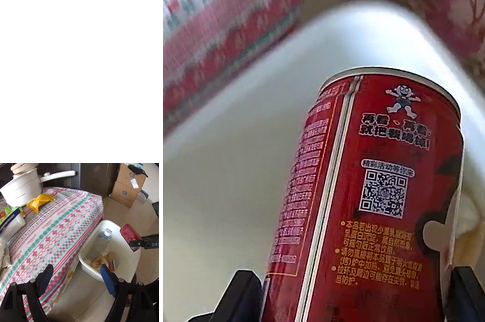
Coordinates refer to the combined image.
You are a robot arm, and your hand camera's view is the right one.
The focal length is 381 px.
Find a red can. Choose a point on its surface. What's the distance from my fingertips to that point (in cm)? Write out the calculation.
Where the fingertips would meet: at (355, 260), depth ~ 12.9 cm
Red can: at (370, 237), depth ~ 8.9 cm
Forward = object depth - fingertip depth = 8.9 - 12.9 = -4.0 cm
Right of the fingertips ~ 0.3 cm
Down from the fingertips ~ -1.7 cm
Total distance = sqrt(forward**2 + right**2 + down**2) = sqrt((-4.0)**2 + 0.3**2 + (-1.7)**2) = 4.4 cm
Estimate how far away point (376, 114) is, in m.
0.10
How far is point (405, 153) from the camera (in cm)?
9.7
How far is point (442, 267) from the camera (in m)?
0.10
